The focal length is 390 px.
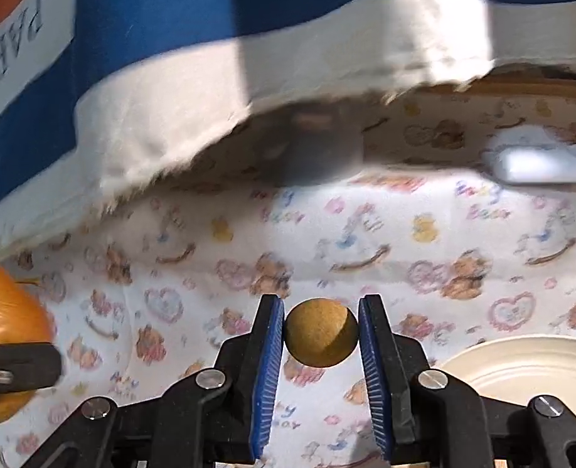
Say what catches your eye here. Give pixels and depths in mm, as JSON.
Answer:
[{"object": "blurred grey container", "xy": [321, 160], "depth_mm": 250}, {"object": "cream plate", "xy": [541, 367], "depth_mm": 221}, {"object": "small round brown fruit", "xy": [321, 330], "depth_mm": 118}]

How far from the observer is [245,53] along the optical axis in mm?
189

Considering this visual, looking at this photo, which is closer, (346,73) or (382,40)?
(382,40)

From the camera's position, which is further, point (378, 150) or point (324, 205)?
point (378, 150)

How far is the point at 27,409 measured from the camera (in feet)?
0.806

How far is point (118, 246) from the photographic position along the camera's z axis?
0.289 m

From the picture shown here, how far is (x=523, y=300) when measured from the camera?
23.2cm

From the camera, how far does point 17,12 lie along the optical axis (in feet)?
0.672

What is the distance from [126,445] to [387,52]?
17.0cm

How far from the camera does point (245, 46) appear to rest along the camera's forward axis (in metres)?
0.187

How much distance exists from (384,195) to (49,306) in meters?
0.334

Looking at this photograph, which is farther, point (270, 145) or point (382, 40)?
point (270, 145)

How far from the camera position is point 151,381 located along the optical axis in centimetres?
28.8

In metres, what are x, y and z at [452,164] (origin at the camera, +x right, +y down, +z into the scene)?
(0.123, -0.051, 0.267)

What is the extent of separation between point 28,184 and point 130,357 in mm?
170

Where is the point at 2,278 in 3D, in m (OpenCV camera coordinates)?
(-0.121, 0.021, 0.130)

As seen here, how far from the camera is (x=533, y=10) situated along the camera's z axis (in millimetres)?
203

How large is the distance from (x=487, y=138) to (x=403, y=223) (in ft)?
0.445
